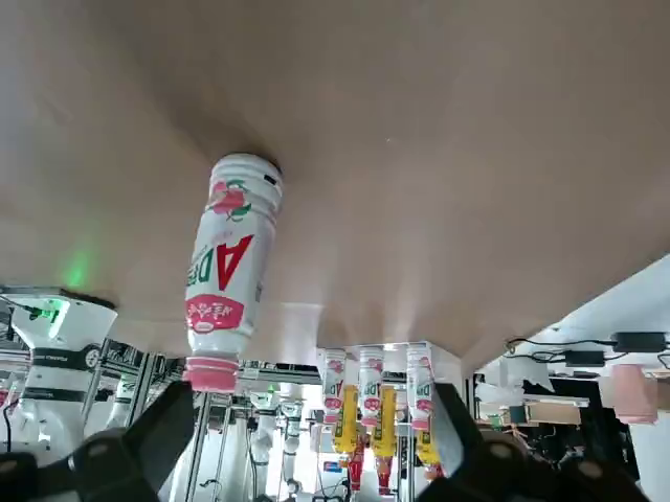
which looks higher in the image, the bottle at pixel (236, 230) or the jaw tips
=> The bottle at pixel (236, 230)
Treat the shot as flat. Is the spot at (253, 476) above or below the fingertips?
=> Below
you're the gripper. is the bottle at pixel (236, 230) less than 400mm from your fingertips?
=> Yep
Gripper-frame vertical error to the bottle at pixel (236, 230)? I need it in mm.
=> Up by 49mm
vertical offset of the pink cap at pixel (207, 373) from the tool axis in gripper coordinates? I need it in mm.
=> Down by 54mm
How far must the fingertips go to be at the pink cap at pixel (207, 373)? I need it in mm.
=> 173mm
